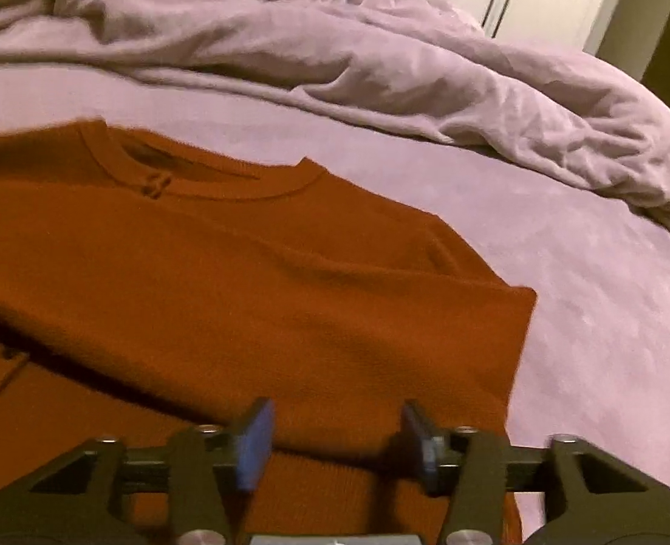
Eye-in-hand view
What depth would a depth sensor at the camera report for point <264, 93> (mm)?
507 millimeters.
Which is nearest the camera out of point <581, 5> and point <589, 405>?
Point <589, 405>.
Pick the nearer of point <123, 219> and point <531, 513>.
Point <531, 513>.
